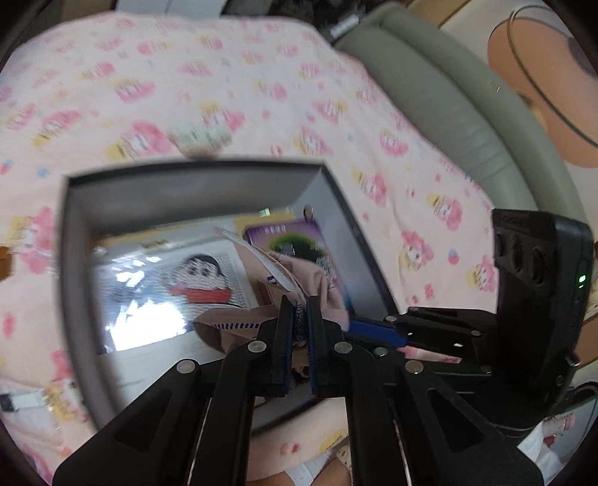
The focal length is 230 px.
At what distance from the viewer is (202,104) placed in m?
0.344

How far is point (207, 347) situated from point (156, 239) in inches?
4.81

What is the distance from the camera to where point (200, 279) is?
209 millimetres

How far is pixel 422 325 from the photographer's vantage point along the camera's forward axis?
0.123 meters

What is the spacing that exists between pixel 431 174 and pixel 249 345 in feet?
1.876

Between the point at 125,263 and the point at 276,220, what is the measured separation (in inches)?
7.70

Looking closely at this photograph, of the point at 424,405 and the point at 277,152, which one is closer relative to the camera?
the point at 424,405

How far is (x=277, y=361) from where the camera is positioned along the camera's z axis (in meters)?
0.071

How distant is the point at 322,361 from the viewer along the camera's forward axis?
7.1 cm

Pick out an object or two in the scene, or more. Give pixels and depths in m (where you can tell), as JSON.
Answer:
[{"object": "cartoon-print packet", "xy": [186, 277], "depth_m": 0.203}, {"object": "open grey box", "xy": [74, 261]}, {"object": "grey headboard", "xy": [449, 112], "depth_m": 0.615}, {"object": "purple packet", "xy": [295, 239], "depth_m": 0.283}, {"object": "pink cartoon-print bedspread", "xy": [224, 93], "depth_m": 0.385}, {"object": "white strap", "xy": [22, 400]}]

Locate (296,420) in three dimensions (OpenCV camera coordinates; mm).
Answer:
(-2, 196, 201)

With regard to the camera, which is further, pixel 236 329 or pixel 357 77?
pixel 357 77

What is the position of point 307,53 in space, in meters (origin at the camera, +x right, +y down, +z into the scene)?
(0.031, -0.661, 0.596)

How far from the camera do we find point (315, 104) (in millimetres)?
508

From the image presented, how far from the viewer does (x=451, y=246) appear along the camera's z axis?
413mm

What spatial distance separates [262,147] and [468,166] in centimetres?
70.2

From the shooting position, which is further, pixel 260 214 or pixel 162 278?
pixel 260 214

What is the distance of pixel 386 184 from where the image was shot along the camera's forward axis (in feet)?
1.530
